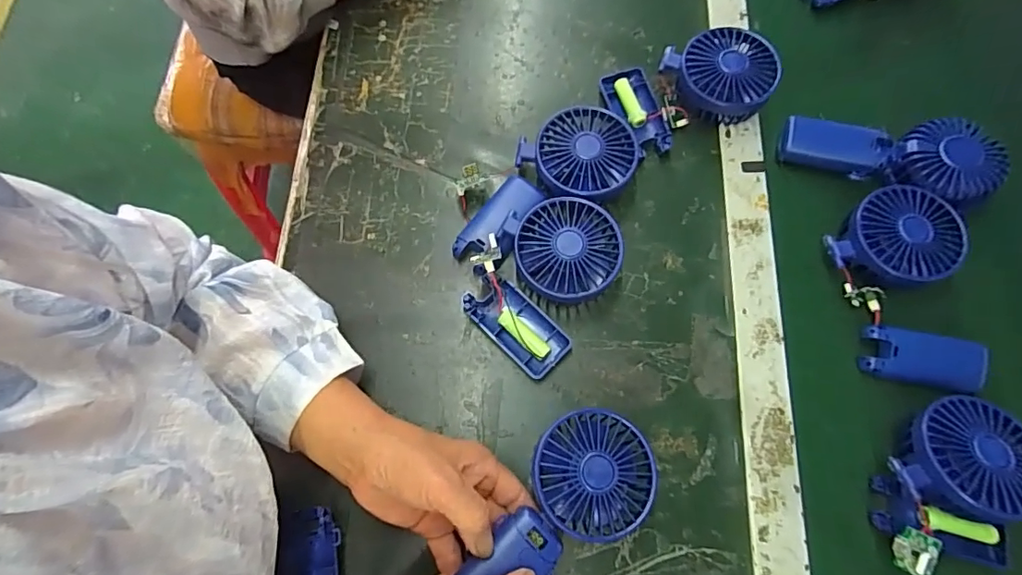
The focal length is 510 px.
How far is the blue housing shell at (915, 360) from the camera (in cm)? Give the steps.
Opposite edges: (859, 357), (985, 380)
Physical span ~ 10.7 cm
Span in pixels = sqrt((985 - 859)**2 + (380 - 357)**2) = 128 px
Distance = focal length * physical span / span in pixels = 510 * 10.7 / 128 = 42.6 cm
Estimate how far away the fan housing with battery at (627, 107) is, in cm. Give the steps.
Opposite edges: (619, 71), (660, 155)
Physical span ~ 9.1 cm
Span in pixels = sqrt((660 - 619)**2 + (155 - 71)**2) = 93 px
Distance = focal length * physical span / span in pixels = 510 * 9.1 / 93 = 49.9 cm
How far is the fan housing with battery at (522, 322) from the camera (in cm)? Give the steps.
Opposite edges: (467, 292), (550, 372)
Physical span ~ 9.8 cm
Span in pixels = sqrt((550 - 467)**2 + (372 - 292)**2) = 115 px
Distance = focal length * physical span / span in pixels = 510 * 9.8 / 115 = 43.5 cm
